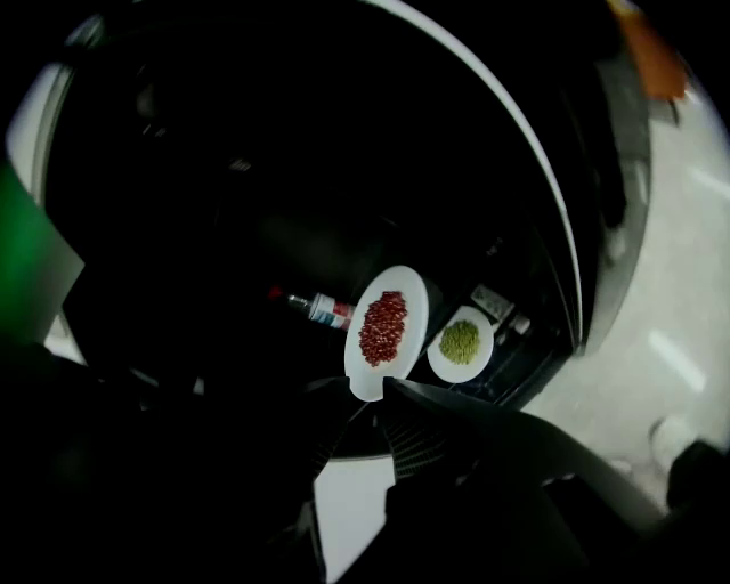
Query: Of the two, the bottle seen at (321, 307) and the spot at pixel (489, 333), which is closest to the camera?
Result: the spot at pixel (489, 333)
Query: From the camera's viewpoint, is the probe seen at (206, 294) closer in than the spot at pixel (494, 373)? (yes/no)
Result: I can't find the probe in this picture.
